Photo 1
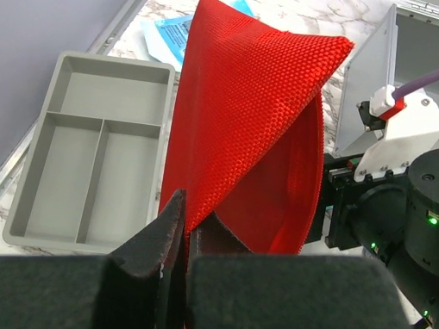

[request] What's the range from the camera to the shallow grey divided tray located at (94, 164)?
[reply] around 370 mm
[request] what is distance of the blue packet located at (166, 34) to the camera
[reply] around 453 mm
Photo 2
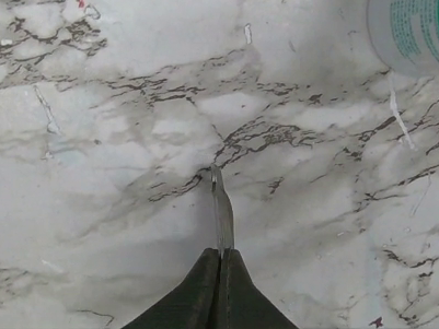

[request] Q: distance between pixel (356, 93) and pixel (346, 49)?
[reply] around 17 mm
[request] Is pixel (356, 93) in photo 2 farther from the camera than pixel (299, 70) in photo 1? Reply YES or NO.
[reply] YES
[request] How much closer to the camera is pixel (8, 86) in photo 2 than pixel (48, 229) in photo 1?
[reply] 215 mm
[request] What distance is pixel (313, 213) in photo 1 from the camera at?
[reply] around 158 mm
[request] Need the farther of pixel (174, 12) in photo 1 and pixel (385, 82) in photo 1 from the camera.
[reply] pixel (174, 12) in photo 1
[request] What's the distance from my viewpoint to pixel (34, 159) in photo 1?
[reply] around 362 mm
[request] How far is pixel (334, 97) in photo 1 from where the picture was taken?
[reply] around 476 mm
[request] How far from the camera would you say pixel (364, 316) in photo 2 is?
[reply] around 186 mm
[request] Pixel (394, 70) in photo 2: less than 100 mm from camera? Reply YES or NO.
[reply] NO
